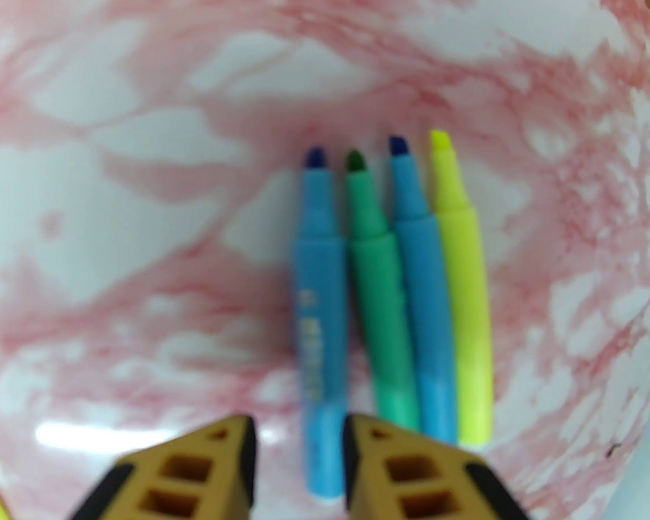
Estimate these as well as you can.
Looking at this photo, is the spot at pixel x=562, y=455 or the spot at pixel x=538, y=186 farther from where the picture was taken?
spot at pixel x=562, y=455

What's the camera depth reading for the spot at pixel x=475, y=437, in cm? Leave out the unit.
12.7

Tell me the distance between the camera and the spot at pixel x=441, y=99. Use cm. Leave out the unit.
12.1

What's the distance from my viewpoint to the spot at pixel x=561, y=296, in cm? Leave out the unit.
14.7

How far does the camera sit from the spot at pixel x=503, y=449, in cm? Leave out the unit.
15.3

